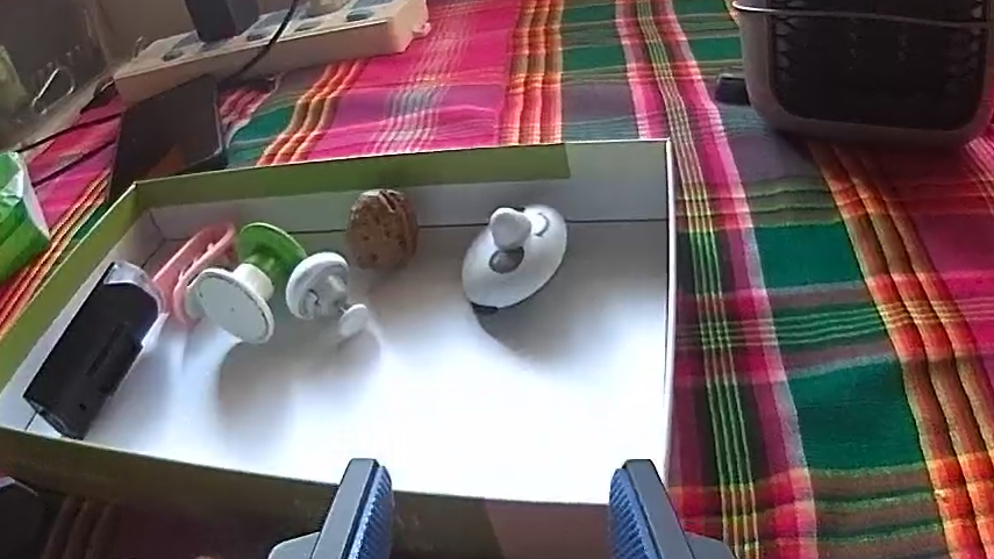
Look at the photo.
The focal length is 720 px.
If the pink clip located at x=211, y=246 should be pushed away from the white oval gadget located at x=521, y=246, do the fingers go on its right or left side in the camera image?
right
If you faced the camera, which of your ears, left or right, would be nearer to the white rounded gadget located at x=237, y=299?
right
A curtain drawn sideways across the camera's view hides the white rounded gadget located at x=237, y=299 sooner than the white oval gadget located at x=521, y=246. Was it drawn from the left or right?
left
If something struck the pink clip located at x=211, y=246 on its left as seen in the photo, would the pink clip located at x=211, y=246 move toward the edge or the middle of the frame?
the middle
